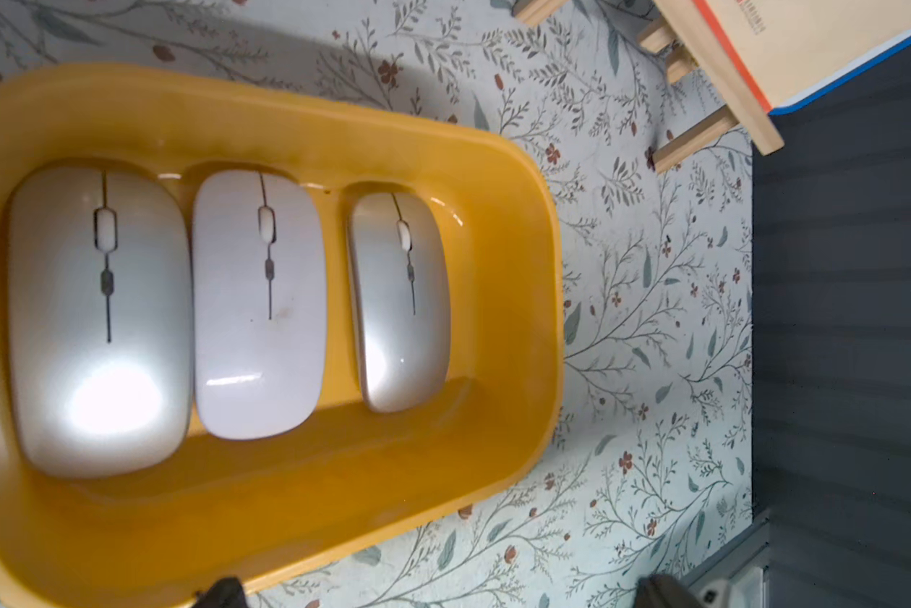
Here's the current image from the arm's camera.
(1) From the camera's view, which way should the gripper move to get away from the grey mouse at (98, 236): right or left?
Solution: right
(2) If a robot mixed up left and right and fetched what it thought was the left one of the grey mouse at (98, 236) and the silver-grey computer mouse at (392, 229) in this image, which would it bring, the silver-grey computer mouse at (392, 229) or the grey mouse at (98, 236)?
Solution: the silver-grey computer mouse
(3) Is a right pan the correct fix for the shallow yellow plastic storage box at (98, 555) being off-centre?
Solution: no
